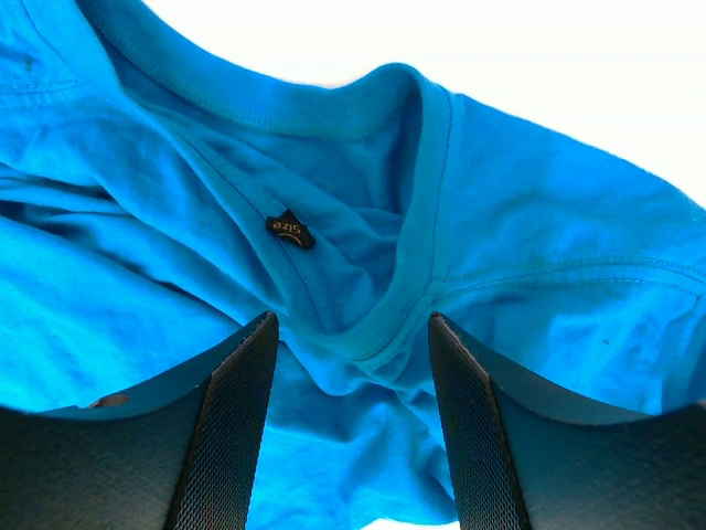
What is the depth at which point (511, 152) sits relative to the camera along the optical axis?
0.160m

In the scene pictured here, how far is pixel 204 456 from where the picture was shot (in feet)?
0.260

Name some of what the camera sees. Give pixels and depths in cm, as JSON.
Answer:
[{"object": "size label", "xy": [289, 230], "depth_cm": 15.2}, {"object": "collar", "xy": [410, 271], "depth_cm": 15.4}]

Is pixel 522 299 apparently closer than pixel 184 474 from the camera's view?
No

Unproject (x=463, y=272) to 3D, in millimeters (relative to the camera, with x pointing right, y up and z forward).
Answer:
(39, -2, 158)

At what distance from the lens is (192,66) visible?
0.162 metres

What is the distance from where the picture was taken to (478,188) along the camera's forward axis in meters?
0.160

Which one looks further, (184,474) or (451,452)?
(451,452)

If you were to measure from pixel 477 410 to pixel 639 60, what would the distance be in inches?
6.01

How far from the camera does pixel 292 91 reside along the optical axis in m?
0.161

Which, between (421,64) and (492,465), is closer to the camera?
(492,465)

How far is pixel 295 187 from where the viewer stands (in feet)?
0.536

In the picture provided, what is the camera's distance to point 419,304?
0.516 feet

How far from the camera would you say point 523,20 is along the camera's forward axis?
160mm

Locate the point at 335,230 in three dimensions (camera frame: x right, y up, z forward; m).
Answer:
(-0.008, 0.014, 0.163)

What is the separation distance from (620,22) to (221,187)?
0.519 feet

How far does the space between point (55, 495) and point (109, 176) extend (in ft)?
0.428

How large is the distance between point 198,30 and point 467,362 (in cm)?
15.7
